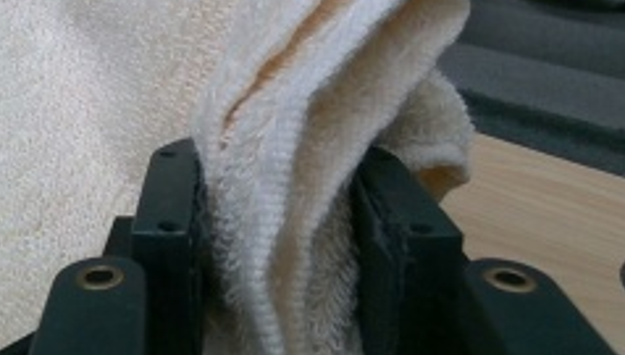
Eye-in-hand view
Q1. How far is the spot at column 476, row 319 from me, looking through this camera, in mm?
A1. about 68 millimetres

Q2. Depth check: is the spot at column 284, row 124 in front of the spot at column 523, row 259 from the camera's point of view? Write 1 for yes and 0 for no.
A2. 1

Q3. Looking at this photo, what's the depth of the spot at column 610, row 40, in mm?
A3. about 1607 millimetres

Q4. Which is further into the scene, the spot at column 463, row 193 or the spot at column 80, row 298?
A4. the spot at column 463, row 193

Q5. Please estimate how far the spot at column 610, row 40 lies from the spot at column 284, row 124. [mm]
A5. about 1749 millimetres

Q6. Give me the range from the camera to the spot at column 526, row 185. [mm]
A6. about 441 millimetres

